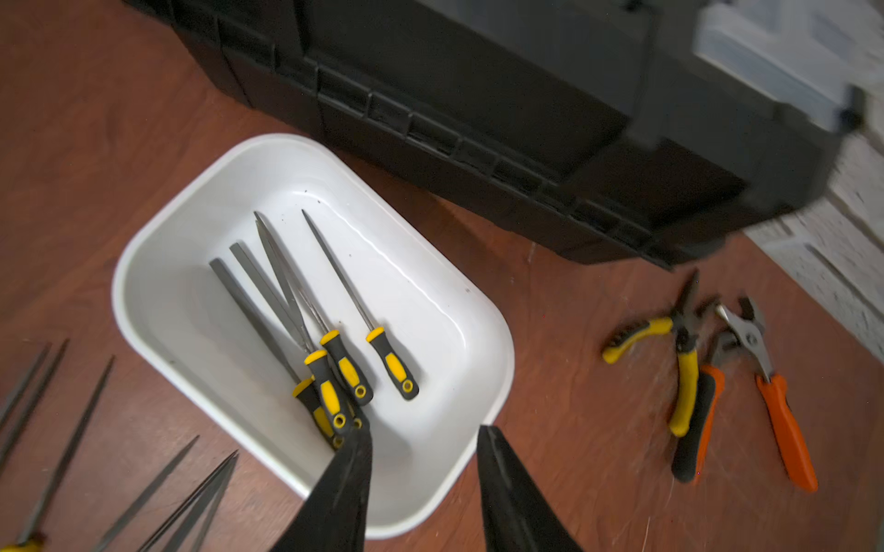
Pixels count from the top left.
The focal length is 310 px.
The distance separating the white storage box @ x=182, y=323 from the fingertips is 0.227 m.
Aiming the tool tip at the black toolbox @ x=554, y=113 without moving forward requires 0.055 m right and 0.085 m up.
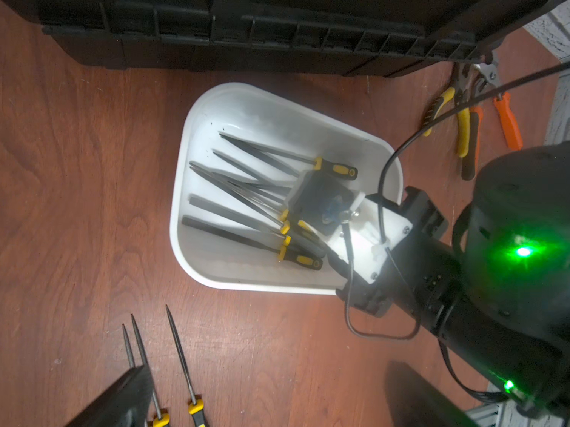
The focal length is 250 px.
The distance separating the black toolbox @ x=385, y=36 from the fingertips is 0.244 m.
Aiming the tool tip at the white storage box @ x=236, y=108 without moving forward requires 0.032 m left and 0.074 m up.
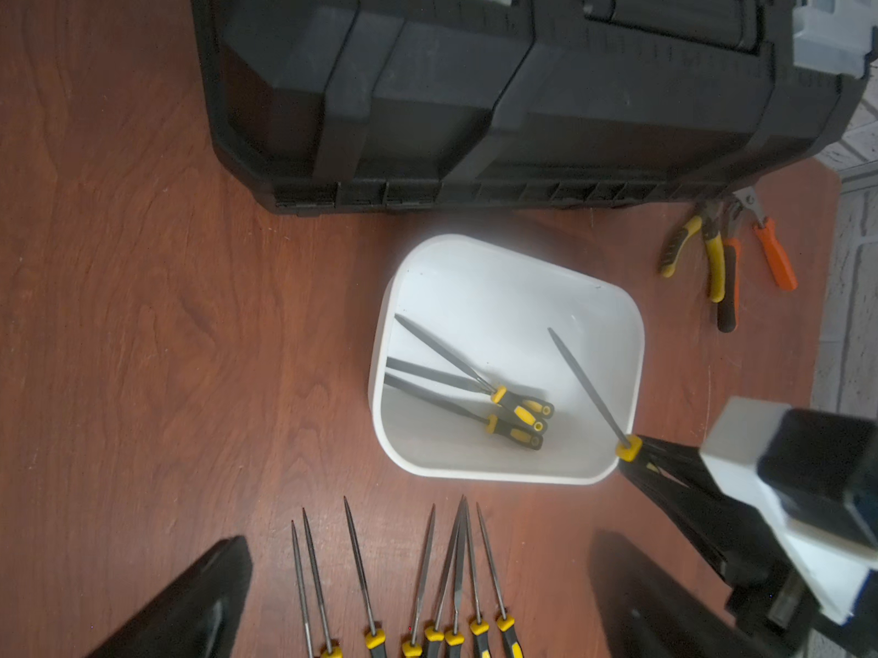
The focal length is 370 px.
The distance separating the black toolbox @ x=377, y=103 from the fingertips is 0.144 m.
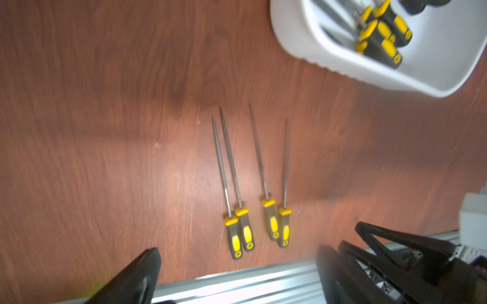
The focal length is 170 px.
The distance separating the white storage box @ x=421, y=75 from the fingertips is 0.303 m.
